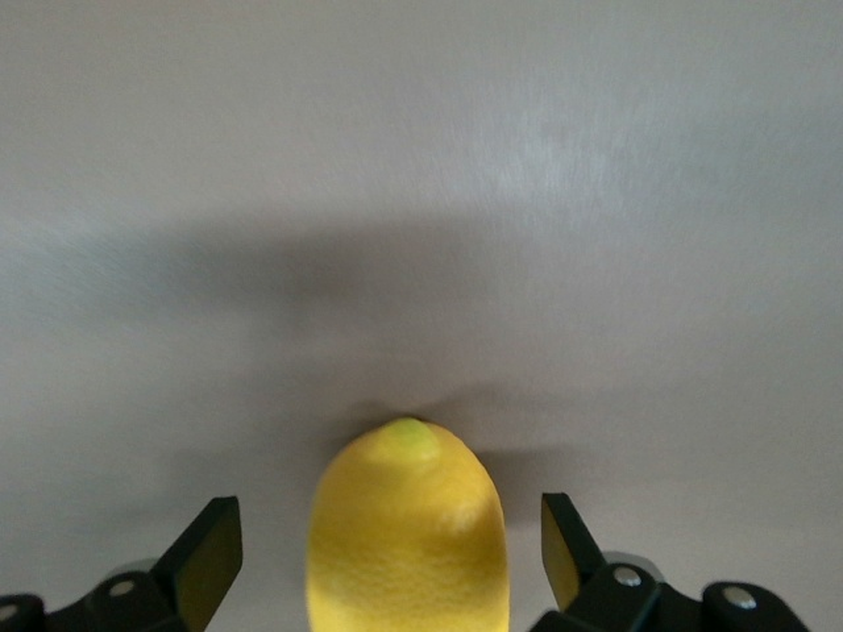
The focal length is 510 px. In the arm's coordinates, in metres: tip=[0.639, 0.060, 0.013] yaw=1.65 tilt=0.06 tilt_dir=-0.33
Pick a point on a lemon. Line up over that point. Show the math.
Lemon: pixel (405, 540)
Where the gripper would land: (391, 503)
Gap right in the picture ≈ 0.006 m
Gap up in the picture ≈ 0.007 m (measured in the arm's xy plane; from this camera angle, the point appears below the landing spot)
Picture right, in the arm's axes = (cos(yaw), sin(yaw)) = (cos(1.65), sin(1.65)) = (-0.079, 0.997)
Picture up, in the arm's axes = (-sin(yaw), cos(yaw)) = (-0.997, -0.079)
Move = gap right × picture right + gap up × picture up = 0.006 × (-0.079, 0.997) + 0.007 × (-0.997, -0.079) = (-0.007, 0.005) m
New position = tip + move = (0.639, 0.060) + (-0.007, 0.005) = (0.632, 0.065) m
Distance to move = √((-0.007)² + 0.005²) = 0.009 m
Lined up already (within 0.02 m)? 0.009 < 0.02, so yes
